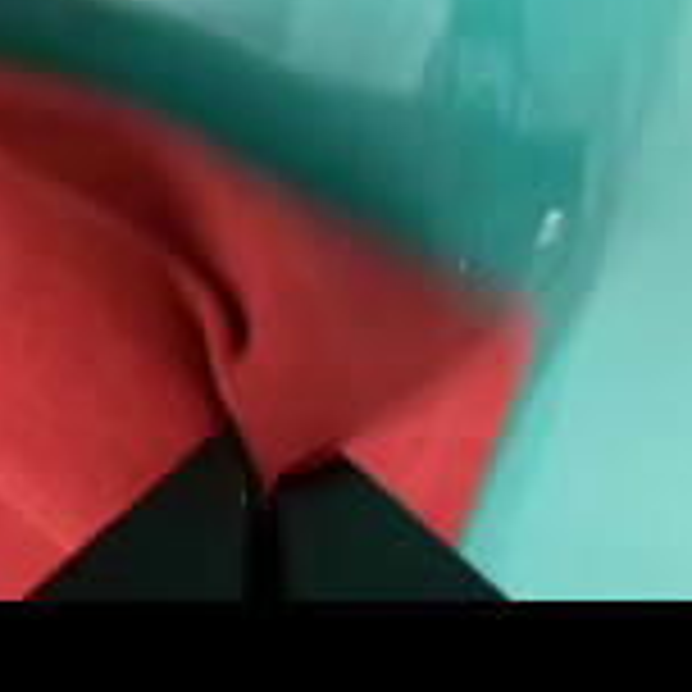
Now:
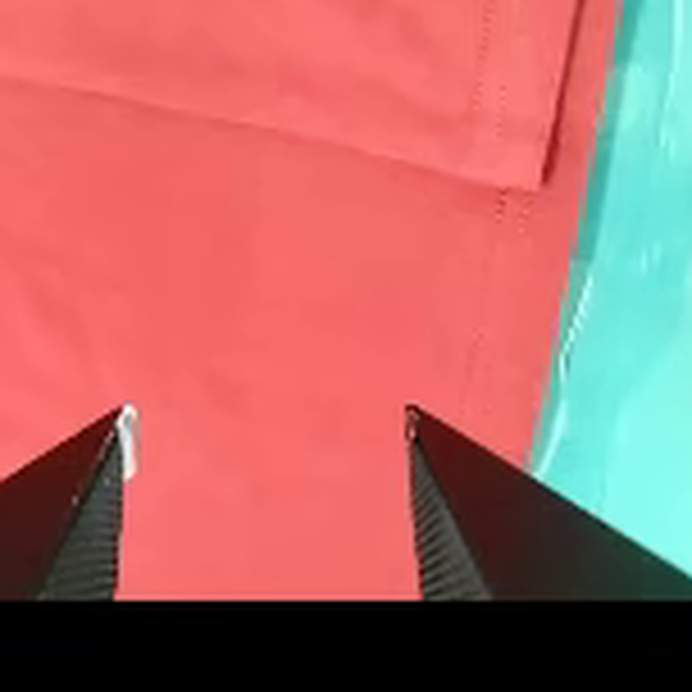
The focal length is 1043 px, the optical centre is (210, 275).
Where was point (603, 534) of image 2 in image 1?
on the gripper
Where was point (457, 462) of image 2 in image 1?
on the gripper
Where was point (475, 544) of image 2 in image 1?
on the gripper
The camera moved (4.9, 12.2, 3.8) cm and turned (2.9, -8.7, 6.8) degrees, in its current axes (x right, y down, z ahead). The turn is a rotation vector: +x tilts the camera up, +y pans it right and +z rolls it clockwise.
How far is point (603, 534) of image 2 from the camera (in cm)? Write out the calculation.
In image 1: it moves with the camera, so can't triangulate
Depth by eye ≈ 12.1 cm
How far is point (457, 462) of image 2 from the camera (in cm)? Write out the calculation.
In image 1: it moves with the camera, so can't triangulate
Depth by eye ≈ 14.5 cm
